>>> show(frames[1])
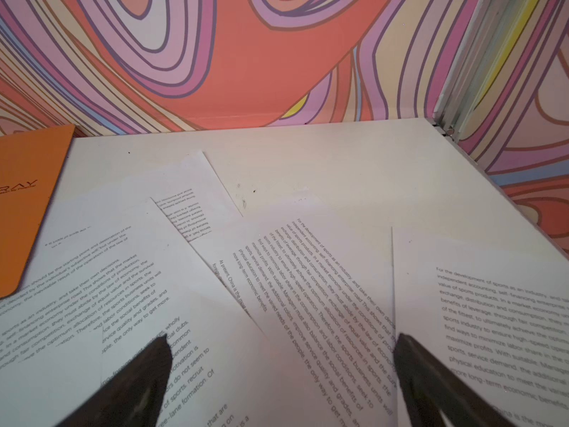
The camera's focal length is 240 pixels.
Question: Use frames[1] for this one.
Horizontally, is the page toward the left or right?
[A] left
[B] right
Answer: B

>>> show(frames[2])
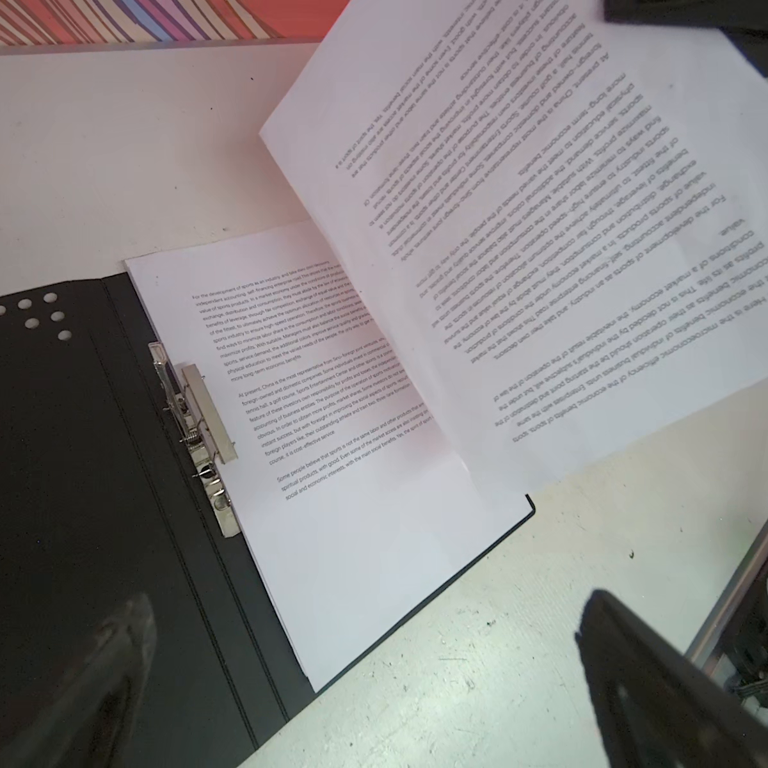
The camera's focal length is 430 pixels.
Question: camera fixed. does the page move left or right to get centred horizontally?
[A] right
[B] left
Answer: B

